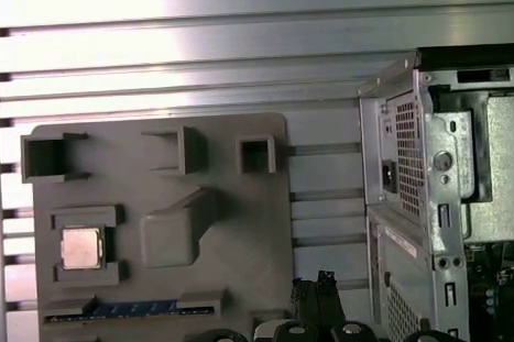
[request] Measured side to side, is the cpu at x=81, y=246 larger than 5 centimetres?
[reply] nope
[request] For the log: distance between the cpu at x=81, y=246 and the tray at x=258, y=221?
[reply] 14.6 centimetres
